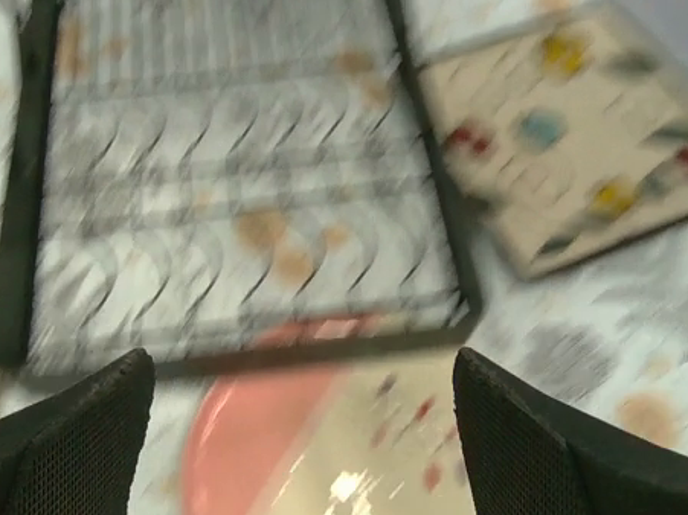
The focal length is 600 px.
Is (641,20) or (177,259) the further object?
(641,20)

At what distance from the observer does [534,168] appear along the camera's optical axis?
1.532 feet

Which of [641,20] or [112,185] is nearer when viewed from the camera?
[112,185]

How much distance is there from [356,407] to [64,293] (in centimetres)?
21.9

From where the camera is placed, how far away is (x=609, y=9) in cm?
56.4

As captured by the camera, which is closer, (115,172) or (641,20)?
(115,172)

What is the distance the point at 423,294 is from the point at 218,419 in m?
0.16

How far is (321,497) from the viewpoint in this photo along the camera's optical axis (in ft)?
1.13

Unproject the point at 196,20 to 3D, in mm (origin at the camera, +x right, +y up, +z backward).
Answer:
(-134, 215, -543)

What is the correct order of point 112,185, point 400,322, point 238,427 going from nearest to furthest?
point 238,427 < point 400,322 < point 112,185

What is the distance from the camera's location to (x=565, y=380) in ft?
1.30

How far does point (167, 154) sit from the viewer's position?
1.550ft

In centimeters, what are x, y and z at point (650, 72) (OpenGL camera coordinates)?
(25.4, 15.3, -51.7)

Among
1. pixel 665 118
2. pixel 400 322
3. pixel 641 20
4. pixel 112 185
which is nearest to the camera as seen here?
pixel 400 322

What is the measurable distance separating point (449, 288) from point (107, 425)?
0.32 meters

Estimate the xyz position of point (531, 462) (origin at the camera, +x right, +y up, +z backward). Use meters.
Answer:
(0.030, -0.033, -0.097)

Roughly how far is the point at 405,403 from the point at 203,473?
0.13 meters

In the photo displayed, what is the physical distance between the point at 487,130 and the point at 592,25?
0.16 m

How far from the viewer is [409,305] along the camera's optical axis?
40.3 cm

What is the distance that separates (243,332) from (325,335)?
0.06 meters

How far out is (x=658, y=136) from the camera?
1.591 ft

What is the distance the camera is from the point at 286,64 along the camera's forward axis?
0.52 meters

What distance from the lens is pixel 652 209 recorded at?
44.6 centimetres
